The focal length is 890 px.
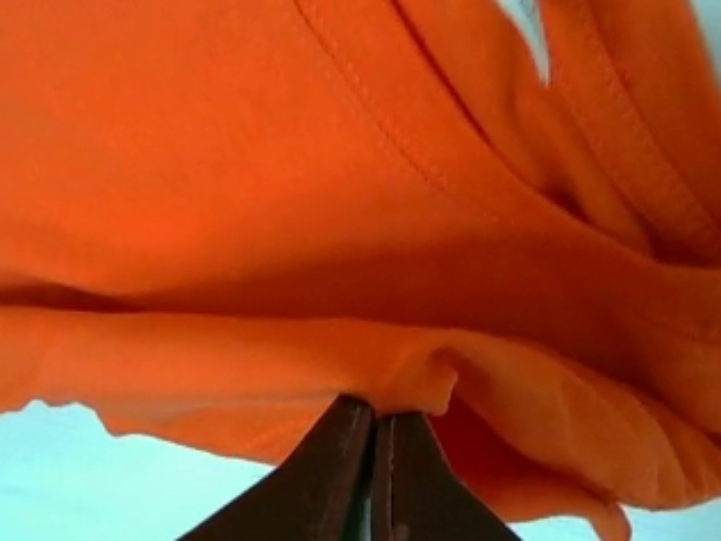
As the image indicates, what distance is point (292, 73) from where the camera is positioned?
206 mm

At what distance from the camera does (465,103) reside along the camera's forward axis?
19.2 centimetres

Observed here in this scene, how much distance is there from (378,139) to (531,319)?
0.06 meters

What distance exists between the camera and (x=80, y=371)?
0.933 feet

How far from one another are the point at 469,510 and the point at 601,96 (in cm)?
11.0

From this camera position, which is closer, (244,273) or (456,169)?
(456,169)

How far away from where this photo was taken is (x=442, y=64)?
0.19 metres

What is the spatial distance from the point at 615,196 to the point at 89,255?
162 mm

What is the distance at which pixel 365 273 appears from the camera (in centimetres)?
23.6

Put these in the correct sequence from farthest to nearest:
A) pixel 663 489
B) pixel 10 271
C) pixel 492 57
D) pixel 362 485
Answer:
pixel 10 271 → pixel 663 489 → pixel 492 57 → pixel 362 485

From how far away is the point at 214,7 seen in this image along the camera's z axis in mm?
204

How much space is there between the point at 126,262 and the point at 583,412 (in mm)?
148

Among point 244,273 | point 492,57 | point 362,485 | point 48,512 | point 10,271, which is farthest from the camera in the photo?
point 48,512

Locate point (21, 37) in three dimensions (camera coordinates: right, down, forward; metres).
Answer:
(-0.085, -0.059, 0.233)

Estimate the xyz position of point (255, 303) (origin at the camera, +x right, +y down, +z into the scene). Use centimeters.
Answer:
(-3.0, 1.0, 26.1)

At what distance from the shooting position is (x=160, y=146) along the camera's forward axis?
23.6 cm

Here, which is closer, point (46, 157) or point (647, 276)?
point (647, 276)

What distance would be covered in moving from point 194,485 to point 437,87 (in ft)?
0.66

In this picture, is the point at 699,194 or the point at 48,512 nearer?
the point at 699,194

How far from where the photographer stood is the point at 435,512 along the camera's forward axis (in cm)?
9.1

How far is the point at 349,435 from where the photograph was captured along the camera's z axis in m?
0.12

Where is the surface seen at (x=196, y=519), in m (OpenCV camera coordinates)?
(-0.064, 0.098, 0.351)

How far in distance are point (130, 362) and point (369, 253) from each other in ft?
0.28
